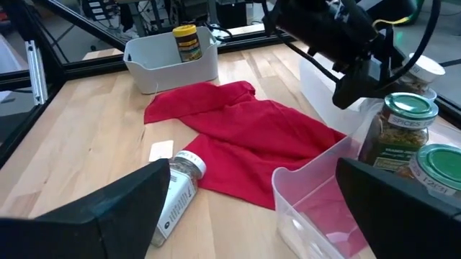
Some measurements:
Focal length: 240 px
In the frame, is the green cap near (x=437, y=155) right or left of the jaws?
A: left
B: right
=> B
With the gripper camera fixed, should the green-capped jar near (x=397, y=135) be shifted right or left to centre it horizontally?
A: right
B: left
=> B
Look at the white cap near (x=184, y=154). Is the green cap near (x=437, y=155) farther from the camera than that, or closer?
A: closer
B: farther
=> A
